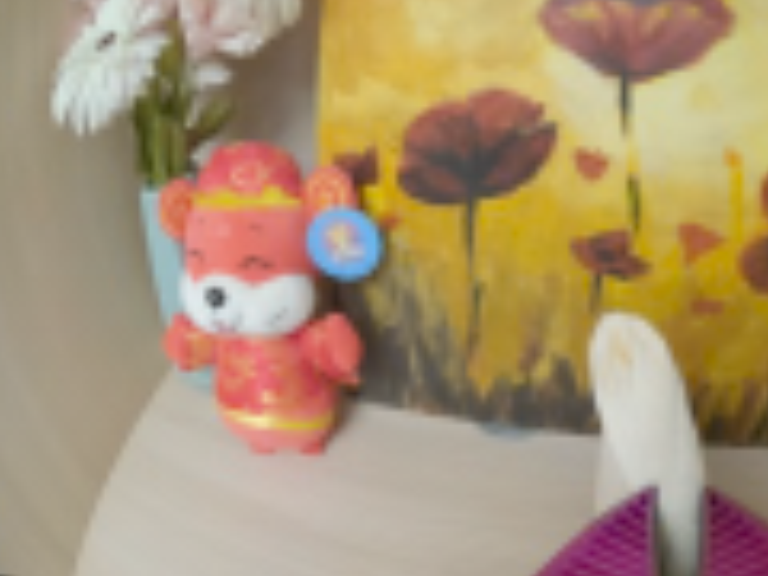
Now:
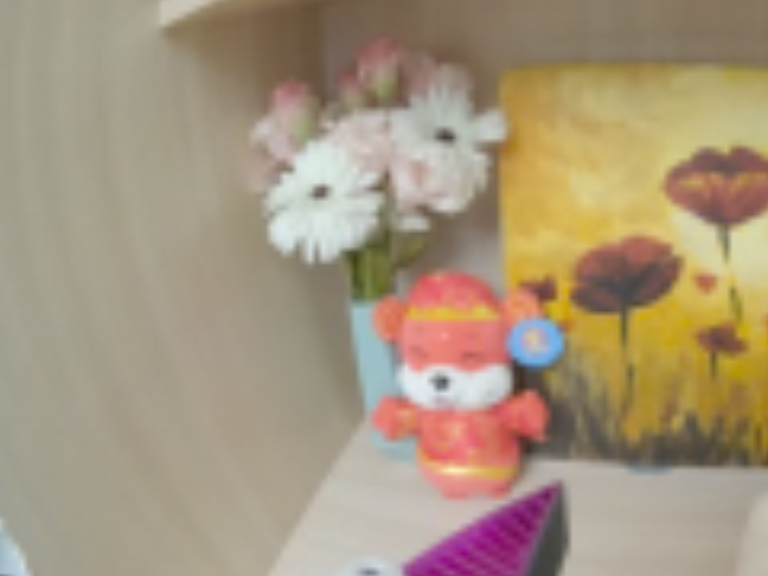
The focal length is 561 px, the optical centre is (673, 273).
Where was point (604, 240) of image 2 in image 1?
[448, 94]
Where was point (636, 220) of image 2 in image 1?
[495, 66]
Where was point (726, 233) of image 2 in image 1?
[628, 91]
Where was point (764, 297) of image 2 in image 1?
[680, 195]
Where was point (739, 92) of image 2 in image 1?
out of view
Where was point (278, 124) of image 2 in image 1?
out of view
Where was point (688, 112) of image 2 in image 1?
out of view
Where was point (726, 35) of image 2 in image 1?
out of view
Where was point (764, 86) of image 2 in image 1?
out of view
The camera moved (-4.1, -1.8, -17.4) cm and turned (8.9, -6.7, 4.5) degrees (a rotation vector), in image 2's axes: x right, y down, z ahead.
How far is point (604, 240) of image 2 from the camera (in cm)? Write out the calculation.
Same point in image 1: (448, 94)
Lens distortion: too large to triangulate
Depth ≈ 50.0 cm
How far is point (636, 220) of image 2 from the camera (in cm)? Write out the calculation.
Same point in image 1: (495, 66)
Lens distortion: too large to triangulate
Depth ≈ 49.4 cm
